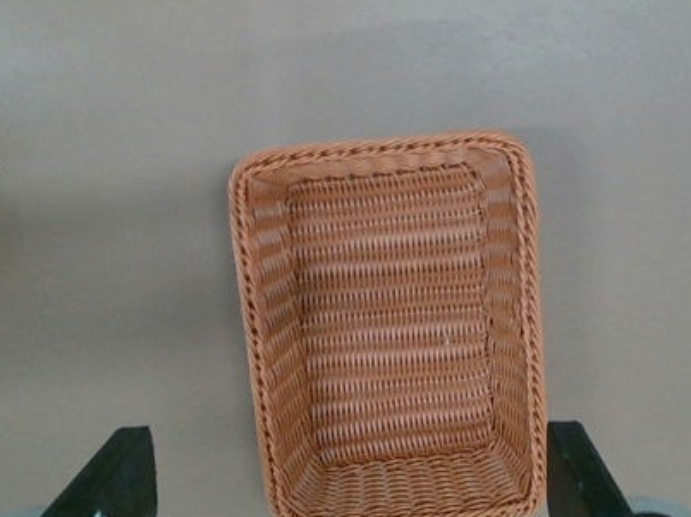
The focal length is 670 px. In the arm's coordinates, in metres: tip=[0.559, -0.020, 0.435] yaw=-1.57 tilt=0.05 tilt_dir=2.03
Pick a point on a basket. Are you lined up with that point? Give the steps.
Basket: pixel (385, 251)
Where the gripper would land: (399, 195)
Offset right in the picture ~ -0.013 m
Offset up in the picture ~ -0.051 m
Picture right, in the arm's axes = (cos(yaw), sin(yaw)) = (cos(-1.57), sin(-1.57)) = (0.001, -1.000)
Picture up, in the arm's axes = (-sin(yaw), cos(yaw)) = (1.000, 0.001)
Move = offset right * picture right + offset up * picture up = -0.013 * (0.001, -1.000) + (-0.051) * (1.000, 0.001) = (-0.051, 0.013) m
Target = tip + move = (0.559, -0.020) + (-0.051, 0.013) = (0.508, -0.007) m
Length of the move = sqrt((-0.051)**2 + 0.013**2) = 0.053 m
Lined up (within 0.02 m)? 0.053 >= 0.02, so no
